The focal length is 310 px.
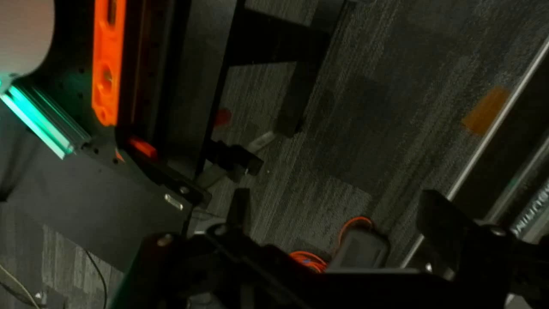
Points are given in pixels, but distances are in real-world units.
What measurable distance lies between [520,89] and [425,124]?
263 mm

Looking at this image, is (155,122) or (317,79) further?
(317,79)

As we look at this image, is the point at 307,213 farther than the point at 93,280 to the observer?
No

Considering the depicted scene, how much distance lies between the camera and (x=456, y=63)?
884 millimetres

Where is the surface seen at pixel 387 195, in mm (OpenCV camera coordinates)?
(379, 134, 1072)

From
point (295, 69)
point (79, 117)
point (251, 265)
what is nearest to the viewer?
point (251, 265)

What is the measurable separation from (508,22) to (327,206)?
29.66 inches

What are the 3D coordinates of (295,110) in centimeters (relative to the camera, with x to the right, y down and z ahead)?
(6.6, -15.2, 104.6)

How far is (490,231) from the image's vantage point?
11.2 centimetres

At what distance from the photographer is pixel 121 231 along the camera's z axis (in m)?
0.371

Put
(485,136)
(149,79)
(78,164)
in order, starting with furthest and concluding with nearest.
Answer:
(485,136), (78,164), (149,79)

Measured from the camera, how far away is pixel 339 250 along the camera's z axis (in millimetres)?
1140

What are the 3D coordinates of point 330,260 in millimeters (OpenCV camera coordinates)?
(211, 407, 1228)

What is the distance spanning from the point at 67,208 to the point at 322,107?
0.811 metres

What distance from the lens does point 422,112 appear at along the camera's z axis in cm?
95.4

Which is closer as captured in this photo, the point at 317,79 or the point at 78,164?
the point at 78,164

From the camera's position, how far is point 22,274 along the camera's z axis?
7.514 ft

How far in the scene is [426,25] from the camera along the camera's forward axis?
34.65 inches

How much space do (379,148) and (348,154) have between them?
10.4 centimetres

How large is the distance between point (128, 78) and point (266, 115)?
88.0 centimetres

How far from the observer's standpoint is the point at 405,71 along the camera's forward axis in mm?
935

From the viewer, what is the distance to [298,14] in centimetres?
98.8

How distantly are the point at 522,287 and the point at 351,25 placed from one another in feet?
3.143
